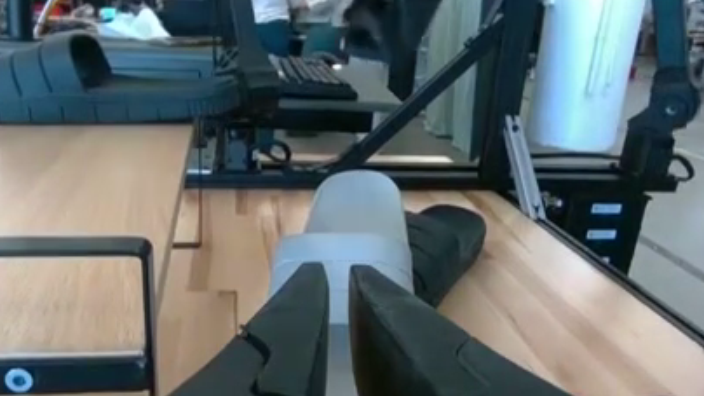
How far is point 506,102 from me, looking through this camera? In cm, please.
73.9 centimetres

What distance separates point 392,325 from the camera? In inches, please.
3.1 inches

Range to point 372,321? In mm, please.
84 millimetres

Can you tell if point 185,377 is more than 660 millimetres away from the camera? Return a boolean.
false

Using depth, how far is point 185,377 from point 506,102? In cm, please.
55.7 centimetres

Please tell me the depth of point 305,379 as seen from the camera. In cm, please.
6.3 centimetres

